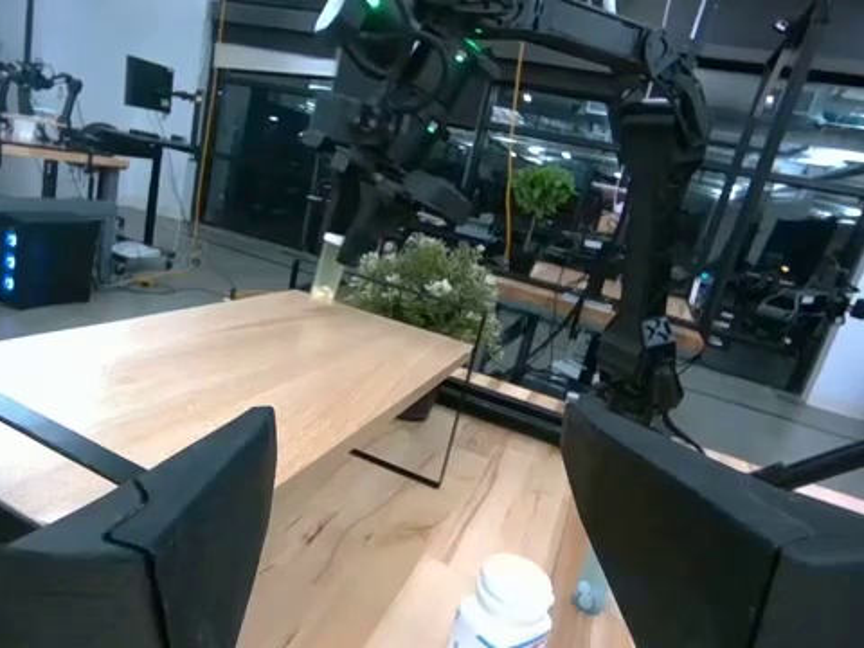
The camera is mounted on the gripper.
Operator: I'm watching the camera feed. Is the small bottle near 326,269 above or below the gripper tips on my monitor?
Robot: Above.
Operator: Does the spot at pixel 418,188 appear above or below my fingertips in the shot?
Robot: Above.
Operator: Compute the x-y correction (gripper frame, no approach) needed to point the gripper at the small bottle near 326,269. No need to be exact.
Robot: Left by 5 centimetres / down by 7 centimetres.
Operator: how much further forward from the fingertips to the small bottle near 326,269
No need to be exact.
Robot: 41 centimetres.
